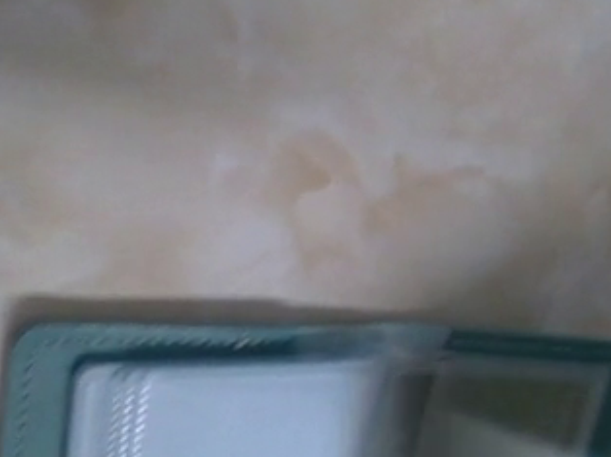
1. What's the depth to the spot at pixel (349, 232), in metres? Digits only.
0.168
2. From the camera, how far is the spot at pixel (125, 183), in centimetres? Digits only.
13.9
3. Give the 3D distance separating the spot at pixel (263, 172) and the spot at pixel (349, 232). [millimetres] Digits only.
26
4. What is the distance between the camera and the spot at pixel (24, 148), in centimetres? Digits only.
12.8
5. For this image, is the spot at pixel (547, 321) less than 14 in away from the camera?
yes
